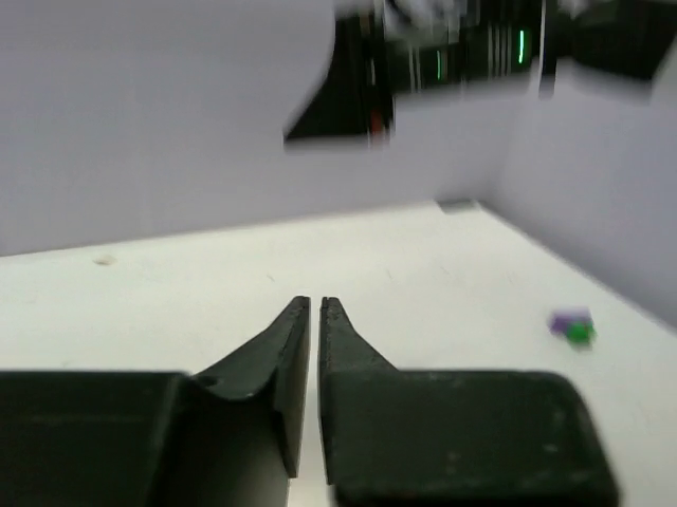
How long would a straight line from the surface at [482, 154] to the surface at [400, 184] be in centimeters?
24.3 cm

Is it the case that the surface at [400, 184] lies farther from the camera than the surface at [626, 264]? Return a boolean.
true

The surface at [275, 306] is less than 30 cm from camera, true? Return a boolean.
false

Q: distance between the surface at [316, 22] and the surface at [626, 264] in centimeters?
71.9 cm

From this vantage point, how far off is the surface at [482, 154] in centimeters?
102.1 cm

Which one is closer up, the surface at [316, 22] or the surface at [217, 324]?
the surface at [217, 324]

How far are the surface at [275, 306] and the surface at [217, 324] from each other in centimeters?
8.7 cm

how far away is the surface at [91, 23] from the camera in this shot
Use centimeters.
53.2 cm

